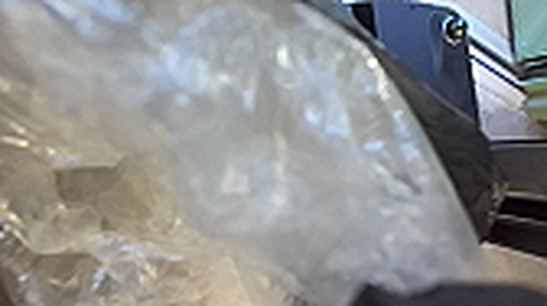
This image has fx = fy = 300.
1. Tell me the distance from the camera to the point at (470, 89).
Approximately 61.3 cm.
2. am i right that the point at (525, 115) is further from camera than the point at (415, 24)
True or false?
True
3. Compare the point at (441, 17) with the point at (525, 56): which one is closer to the camera?
Going with the point at (441, 17).
